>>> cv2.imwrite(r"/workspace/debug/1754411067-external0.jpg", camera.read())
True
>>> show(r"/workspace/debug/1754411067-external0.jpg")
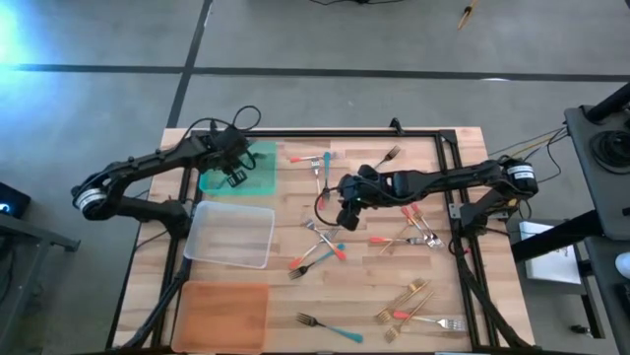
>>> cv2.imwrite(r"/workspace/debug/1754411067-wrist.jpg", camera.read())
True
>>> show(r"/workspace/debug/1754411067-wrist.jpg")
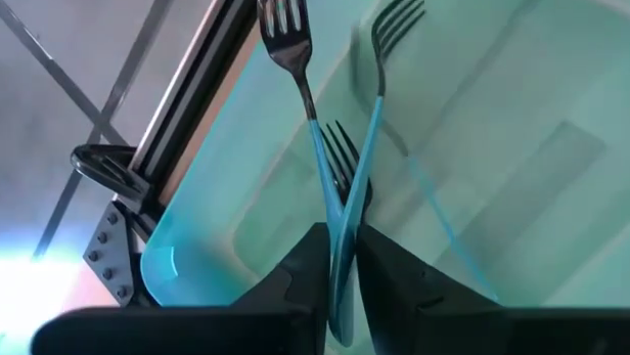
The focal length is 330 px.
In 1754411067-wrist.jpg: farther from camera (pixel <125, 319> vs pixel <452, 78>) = pixel <452, 78>
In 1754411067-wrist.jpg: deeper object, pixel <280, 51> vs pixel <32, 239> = pixel <32, 239>
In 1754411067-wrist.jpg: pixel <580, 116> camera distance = 155 millimeters
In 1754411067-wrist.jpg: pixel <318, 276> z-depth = 69 millimeters
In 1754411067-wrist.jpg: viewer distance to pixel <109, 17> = 1486 millimeters
